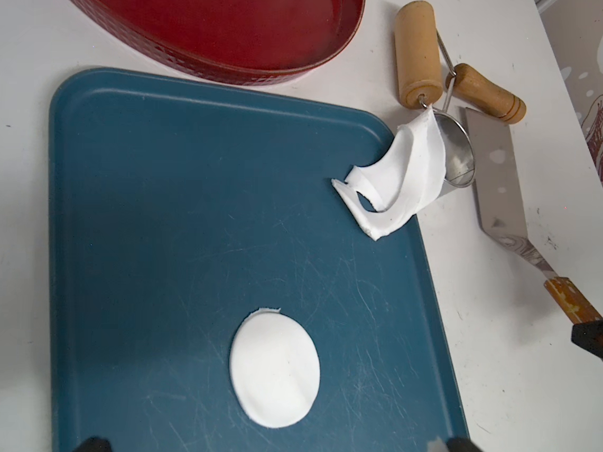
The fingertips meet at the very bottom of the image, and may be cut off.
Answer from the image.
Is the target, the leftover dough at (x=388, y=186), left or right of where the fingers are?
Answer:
Right.
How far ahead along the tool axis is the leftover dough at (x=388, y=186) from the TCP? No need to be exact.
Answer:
Around 9 in.
